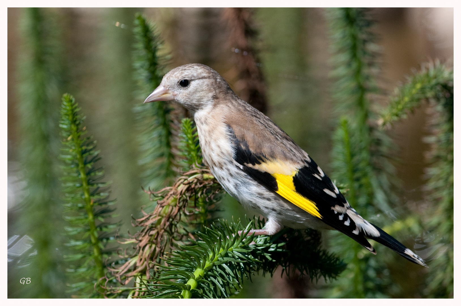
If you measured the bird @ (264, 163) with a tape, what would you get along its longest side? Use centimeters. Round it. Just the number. 12
